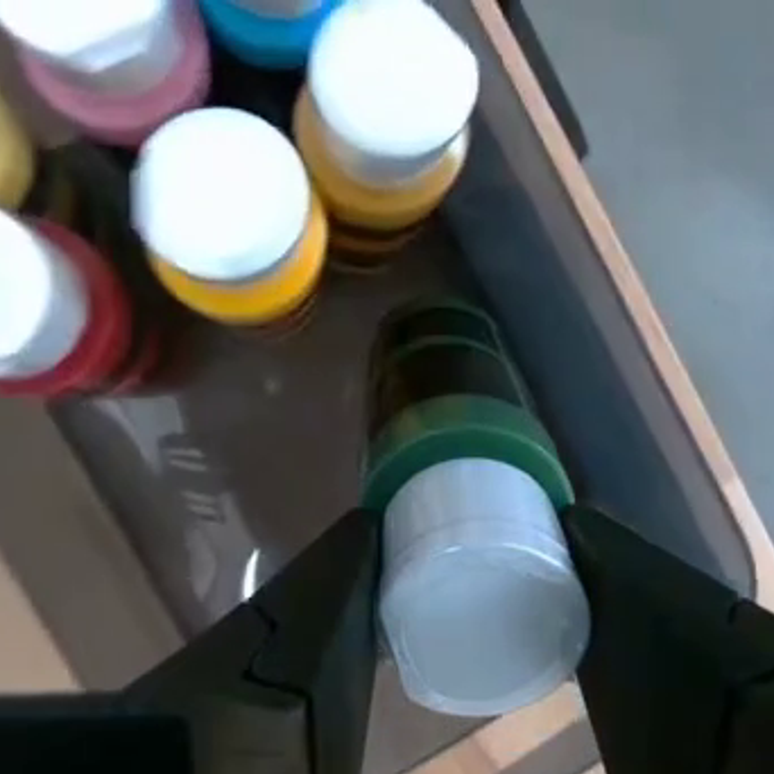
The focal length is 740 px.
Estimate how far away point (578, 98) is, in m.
1.114
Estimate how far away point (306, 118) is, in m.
0.128
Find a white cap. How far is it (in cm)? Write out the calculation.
Pixel: (480, 596)
Opposite edges: (431, 467), (517, 707)
Size in the image = √((517 - 431)² + (707 - 467)²) = 255 px
Actual size ≈ 3.2 cm
Depth = focal length · actual size / size in the image = 740 · 3.2 / 255 = 9.3 cm
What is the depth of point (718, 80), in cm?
114.2
